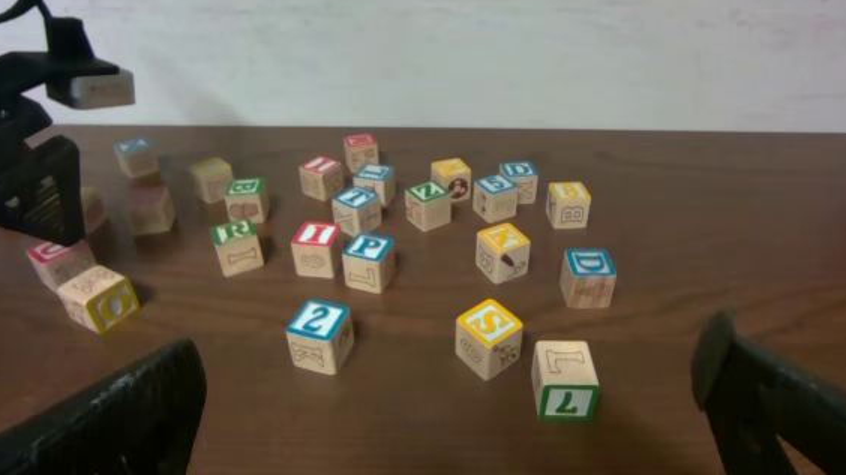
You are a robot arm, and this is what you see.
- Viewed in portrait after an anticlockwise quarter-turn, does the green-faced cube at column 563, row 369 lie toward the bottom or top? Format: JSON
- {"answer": "top"}
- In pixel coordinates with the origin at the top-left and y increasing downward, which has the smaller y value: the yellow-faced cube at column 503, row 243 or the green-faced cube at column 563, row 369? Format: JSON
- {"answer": "the yellow-faced cube"}
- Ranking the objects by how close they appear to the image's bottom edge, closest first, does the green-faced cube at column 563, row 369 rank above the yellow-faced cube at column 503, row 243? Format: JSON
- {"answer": "yes"}
